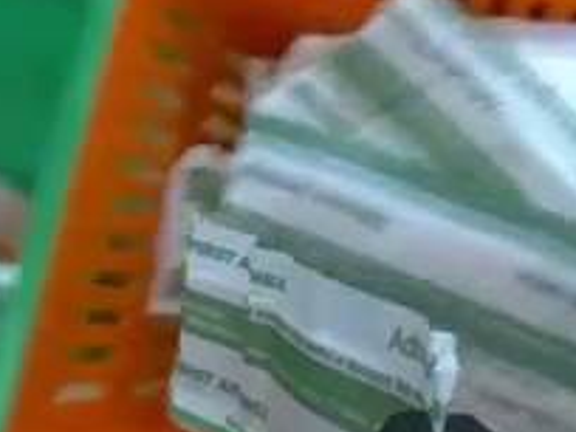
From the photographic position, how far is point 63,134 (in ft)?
0.504

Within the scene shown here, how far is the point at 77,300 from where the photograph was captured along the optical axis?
16.1 centimetres

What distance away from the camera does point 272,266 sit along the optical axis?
0.521 feet

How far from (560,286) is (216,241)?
2.44 inches

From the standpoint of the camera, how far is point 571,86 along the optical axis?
14.0 centimetres

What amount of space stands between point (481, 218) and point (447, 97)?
0.067ft

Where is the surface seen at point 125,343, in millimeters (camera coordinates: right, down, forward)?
(-31, 25, 177)

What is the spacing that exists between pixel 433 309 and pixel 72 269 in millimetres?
61

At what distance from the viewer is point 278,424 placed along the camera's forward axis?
159mm

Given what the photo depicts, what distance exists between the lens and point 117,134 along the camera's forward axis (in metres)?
0.161

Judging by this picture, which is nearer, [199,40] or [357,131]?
[357,131]

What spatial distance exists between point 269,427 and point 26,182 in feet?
0.285

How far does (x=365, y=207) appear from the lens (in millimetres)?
150

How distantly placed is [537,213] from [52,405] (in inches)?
3.48

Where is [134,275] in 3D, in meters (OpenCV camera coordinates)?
(-0.029, 0.011, 0.175)

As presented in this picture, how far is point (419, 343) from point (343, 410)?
19 millimetres

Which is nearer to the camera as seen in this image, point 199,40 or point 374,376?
point 374,376

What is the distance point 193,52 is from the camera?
177 millimetres

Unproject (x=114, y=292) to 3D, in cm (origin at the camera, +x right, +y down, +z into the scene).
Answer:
(-3.1, 1.4, 17.0)

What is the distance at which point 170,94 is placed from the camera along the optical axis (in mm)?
174
